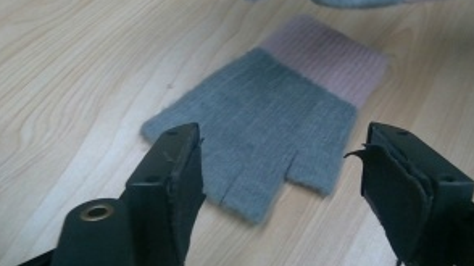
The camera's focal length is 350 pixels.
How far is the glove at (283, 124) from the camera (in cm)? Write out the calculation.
True size ≈ 10.8 cm
Opposite edges: (237, 60), (331, 190)
Apparent size = √((331 - 237)² + (190 - 60)²) = 160 px
Depth = focal length × true size / apparent size = 350 × 10.8 / 160 = 23.6 cm
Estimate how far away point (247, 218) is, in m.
0.19
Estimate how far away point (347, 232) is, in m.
0.20
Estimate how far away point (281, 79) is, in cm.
23.5
